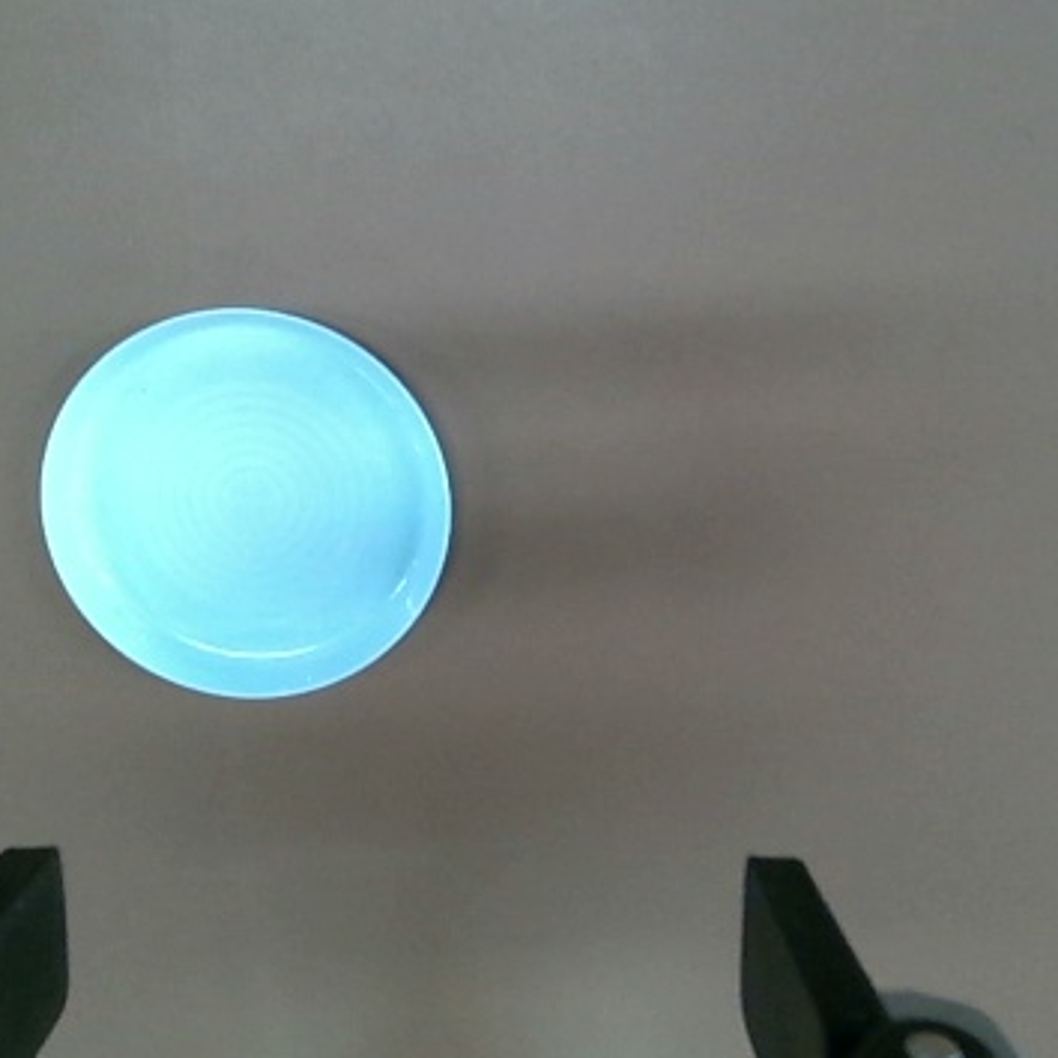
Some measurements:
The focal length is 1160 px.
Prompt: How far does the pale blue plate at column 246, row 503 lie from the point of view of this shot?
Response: The pale blue plate at column 246, row 503 lies at roughly 0.540 m from the camera.

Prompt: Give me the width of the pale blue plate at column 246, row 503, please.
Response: For the pale blue plate at column 246, row 503, the width is 0.189 m.

